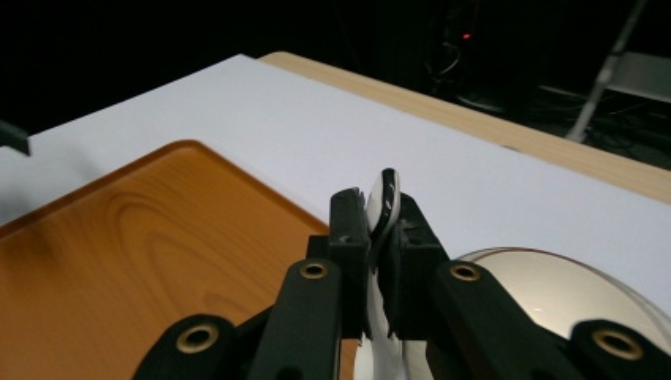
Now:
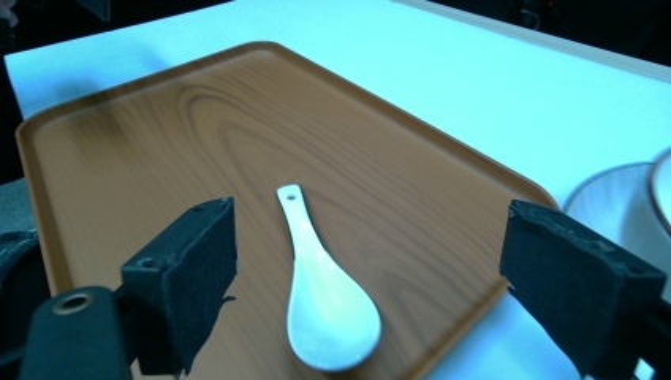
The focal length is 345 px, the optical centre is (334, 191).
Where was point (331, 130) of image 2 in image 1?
[244, 232]
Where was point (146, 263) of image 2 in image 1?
on the gripper
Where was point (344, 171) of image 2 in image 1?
[252, 276]
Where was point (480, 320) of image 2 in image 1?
out of view
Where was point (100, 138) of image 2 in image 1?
[31, 263]
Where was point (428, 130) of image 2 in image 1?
[323, 227]
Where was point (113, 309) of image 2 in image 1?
on the gripper
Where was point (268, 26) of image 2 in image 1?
[192, 116]
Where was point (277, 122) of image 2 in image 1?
[197, 228]
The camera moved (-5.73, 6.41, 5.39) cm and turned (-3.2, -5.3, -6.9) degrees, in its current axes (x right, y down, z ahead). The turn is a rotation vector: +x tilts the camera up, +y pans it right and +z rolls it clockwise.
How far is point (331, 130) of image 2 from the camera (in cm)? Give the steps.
In image 1: (244, 232)
Lens distortion: small
Corrected for the turn = (244, 232) rotated by (3.2, 5.3, 6.9) degrees = (275, 203)
Parallax in y = 203 - 130 = 73 px
Pixels from centre = 203 - 191 = 12 px
Depth = (focal length · move down - pixels from centre · move ahead) / parallax = (345 · 6.41 - 12 · 5.39) / 73 = (2211.45 - 64.68) / 73 = 2146.77 / 73 = 29.4 cm
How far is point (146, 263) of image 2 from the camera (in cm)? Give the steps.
In image 1: it moves with the camera, so can't triangulate
Depth ≈ 6.5 cm
